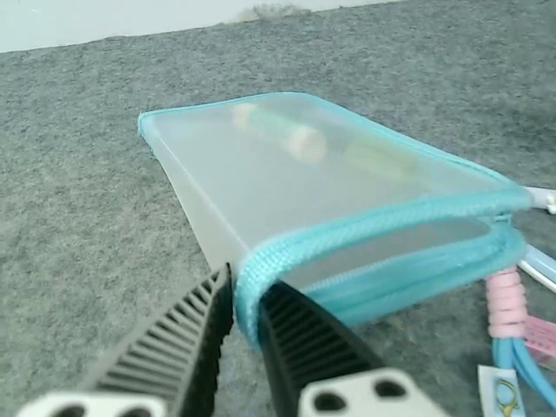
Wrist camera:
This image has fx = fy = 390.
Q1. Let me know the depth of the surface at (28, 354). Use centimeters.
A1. 19.1 centimeters.

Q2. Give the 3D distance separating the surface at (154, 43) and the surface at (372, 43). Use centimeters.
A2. 19.1 centimeters.

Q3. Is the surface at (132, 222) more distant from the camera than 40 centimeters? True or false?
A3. False.

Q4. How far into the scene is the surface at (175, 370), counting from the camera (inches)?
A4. 3.2 inches.

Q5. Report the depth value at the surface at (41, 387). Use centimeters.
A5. 18.2 centimeters.

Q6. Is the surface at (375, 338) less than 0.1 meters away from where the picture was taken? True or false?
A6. False.

